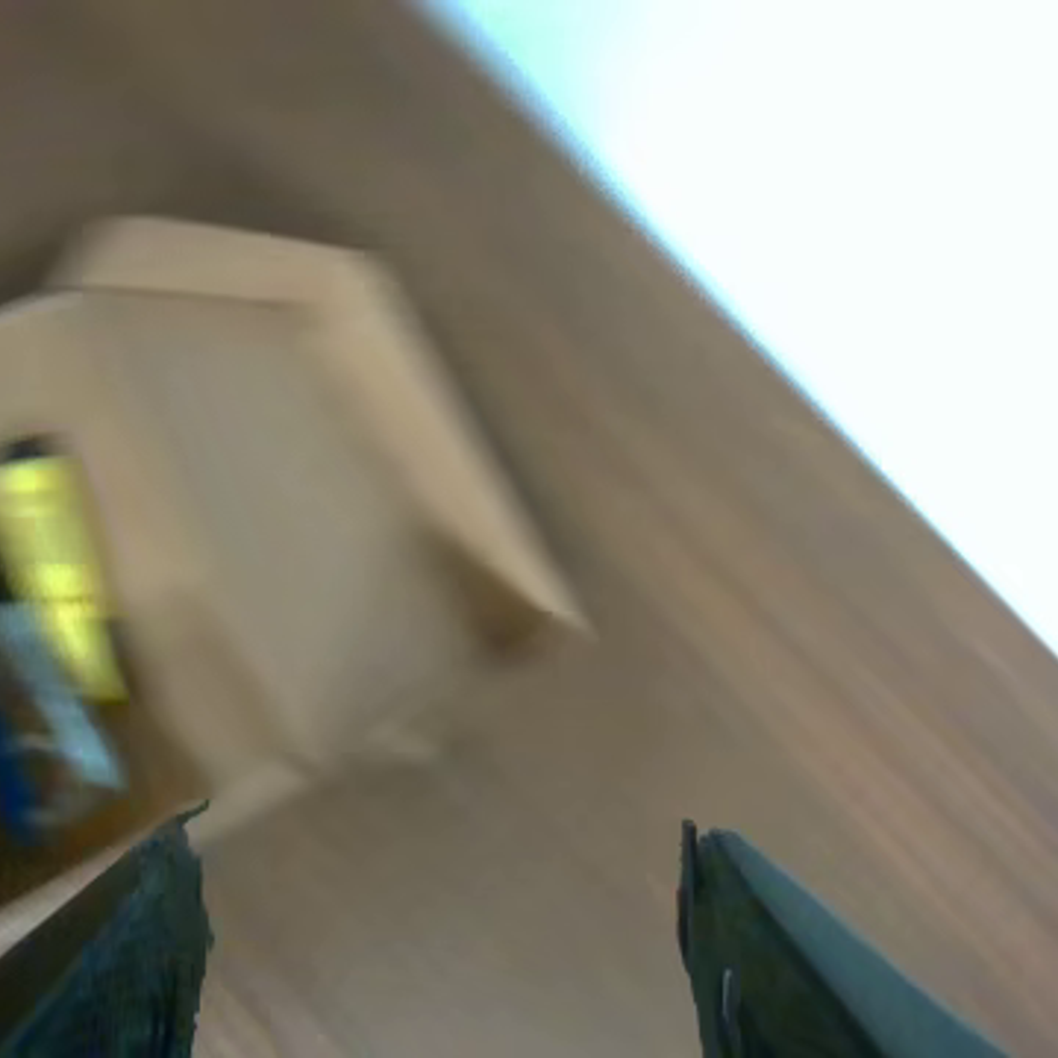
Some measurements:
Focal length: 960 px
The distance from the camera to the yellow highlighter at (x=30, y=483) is 406 millimetres.
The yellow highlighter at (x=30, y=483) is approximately 36 millimetres in width.
